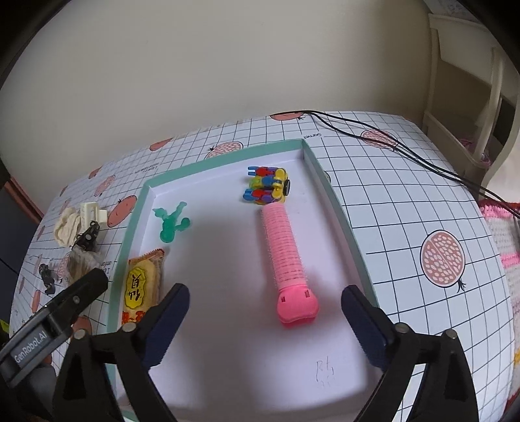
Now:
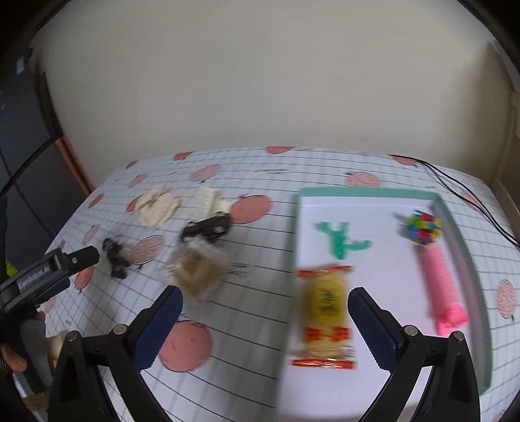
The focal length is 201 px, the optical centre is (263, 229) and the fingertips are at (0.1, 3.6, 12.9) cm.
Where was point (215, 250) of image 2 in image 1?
[83, 255]
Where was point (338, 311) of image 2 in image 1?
[139, 295]
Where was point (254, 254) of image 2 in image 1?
[115, 251]
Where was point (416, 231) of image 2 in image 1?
[250, 192]
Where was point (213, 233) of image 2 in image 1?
[87, 241]
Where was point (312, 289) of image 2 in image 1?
[128, 276]
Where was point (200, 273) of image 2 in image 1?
[77, 276]
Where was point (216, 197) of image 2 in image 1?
[94, 208]
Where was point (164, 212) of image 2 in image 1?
[71, 231]
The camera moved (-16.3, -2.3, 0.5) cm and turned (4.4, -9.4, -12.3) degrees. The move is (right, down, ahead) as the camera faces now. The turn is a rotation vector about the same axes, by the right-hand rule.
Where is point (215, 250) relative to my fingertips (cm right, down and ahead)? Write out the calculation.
Same point in image 1: (83, 255)
Lens distortion: too large to triangulate
Depth ≈ 22.2 cm
Right of the camera = (x - centre x) × depth / focal length = (215 - 263) × 22.2 / 201 = -5.3 cm
Down from the camera = (y - centre y) × depth / focal length = (250 - 229) × 22.2 / 201 = 2.3 cm
From the fingertips = (right, down, depth) - fingertips = (-5.3, 2.3, 22.2) - (0.1, 3.6, 12.9) = (-5.4, -1.3, 9.3) cm
Between the fingers? no
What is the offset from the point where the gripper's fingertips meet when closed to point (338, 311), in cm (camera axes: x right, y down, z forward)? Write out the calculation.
Same point in image 1: (139, 295)
Lens distortion: too large to triangulate
Depth ≈ 15.6 cm
Right of the camera ≈ 6.6 cm
Down from the camera ≈ 7.2 cm
From the fingertips = (right, down, depth) - fingertips = (6.6, 7.2, 15.6) - (0.1, 3.6, 12.9) = (6.5, 3.6, 2.7) cm
Between the fingers? no
